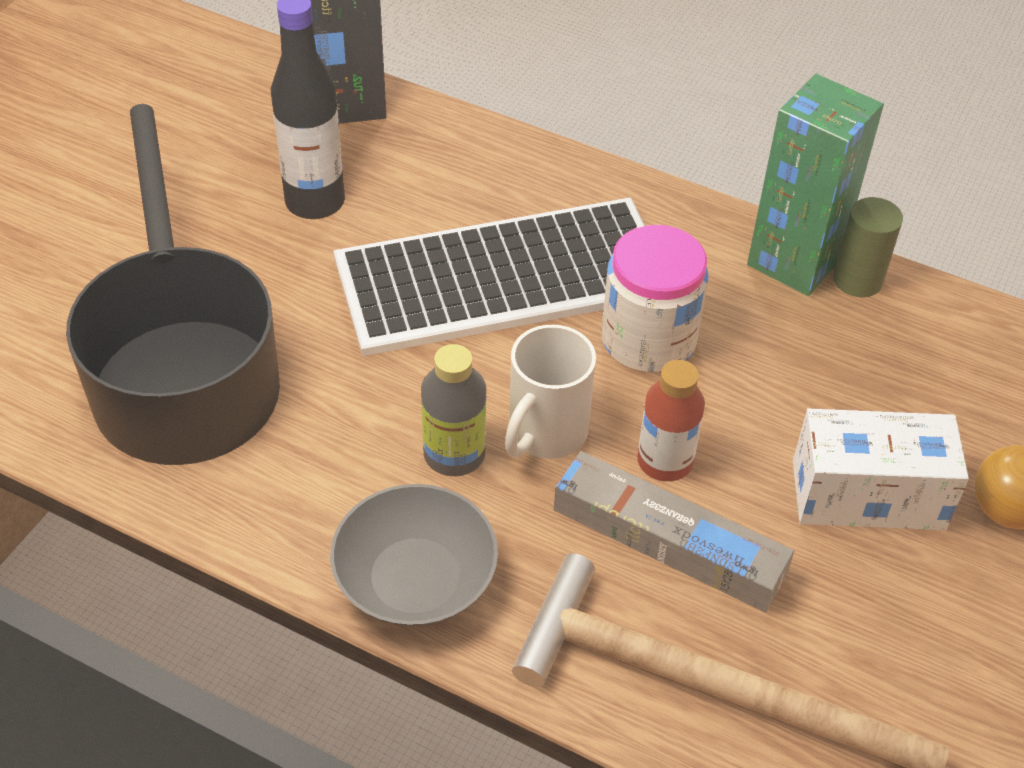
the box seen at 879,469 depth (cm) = 117
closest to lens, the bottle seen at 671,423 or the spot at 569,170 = bottle seen at 671,423
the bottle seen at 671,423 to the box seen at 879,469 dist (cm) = 17
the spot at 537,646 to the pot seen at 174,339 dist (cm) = 46
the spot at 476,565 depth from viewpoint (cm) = 117
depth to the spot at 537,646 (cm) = 111
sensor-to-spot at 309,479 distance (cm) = 124
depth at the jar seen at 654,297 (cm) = 125
